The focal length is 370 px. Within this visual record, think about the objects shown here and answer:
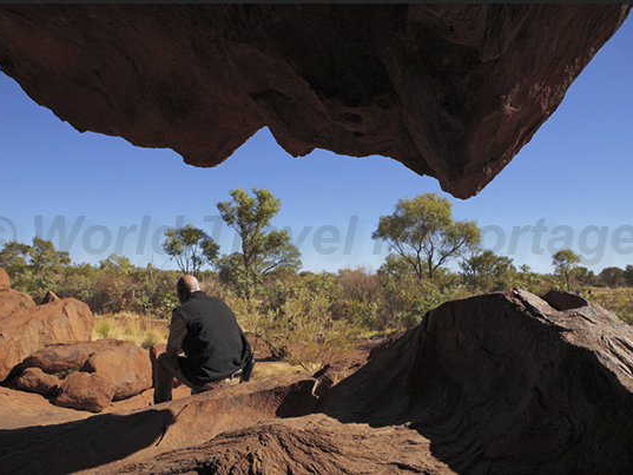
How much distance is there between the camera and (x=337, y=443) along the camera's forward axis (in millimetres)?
2131

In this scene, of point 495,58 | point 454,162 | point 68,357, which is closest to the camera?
point 495,58

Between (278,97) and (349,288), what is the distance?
16.1 m

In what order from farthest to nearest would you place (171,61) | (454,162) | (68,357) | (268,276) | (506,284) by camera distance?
(268,276) > (506,284) > (68,357) > (171,61) > (454,162)

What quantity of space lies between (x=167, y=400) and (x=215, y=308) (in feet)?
4.27

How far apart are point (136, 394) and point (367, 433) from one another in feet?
21.6

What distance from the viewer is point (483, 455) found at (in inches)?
77.7

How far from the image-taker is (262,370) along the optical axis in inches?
324

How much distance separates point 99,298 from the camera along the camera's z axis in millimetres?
18697

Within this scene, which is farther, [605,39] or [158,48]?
[158,48]

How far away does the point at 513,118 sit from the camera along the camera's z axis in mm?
2814

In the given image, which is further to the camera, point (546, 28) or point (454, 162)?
point (454, 162)

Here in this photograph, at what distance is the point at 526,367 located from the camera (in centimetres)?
220

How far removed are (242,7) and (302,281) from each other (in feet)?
54.9

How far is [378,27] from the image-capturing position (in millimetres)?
2690

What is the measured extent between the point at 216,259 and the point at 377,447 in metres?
24.2

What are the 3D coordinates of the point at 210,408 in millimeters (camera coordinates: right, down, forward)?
(-986, 1586, 3454)

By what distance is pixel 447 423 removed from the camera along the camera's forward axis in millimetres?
2314

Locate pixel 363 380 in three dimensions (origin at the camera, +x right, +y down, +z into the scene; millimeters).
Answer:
(409, 1243, 3266)

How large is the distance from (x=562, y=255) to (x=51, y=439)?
25670 millimetres

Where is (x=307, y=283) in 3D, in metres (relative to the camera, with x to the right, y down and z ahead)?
(-0.45, 2.16, 17.57)

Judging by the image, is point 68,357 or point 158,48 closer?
point 158,48

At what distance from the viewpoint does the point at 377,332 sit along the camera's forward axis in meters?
14.6
